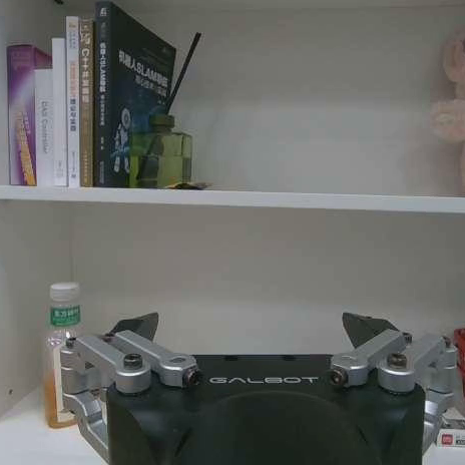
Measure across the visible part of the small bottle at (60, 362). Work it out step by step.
Physical size ~ 20.6 cm
Opposite edges: (58, 427), (63, 283)
Apparent size = sqrt((63 - 58)**2 + (427 - 283)**2) = 144 px
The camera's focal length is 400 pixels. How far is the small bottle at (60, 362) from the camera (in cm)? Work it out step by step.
Depth = focal length * physical size / apparent size = 400 * 20.6 / 144 = 57.2 cm
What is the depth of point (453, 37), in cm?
65.9
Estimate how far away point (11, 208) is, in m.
0.59
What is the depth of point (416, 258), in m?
0.70
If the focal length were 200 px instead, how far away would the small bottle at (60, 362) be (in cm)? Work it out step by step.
Depth = focal length * physical size / apparent size = 200 * 20.6 / 144 = 28.6 cm
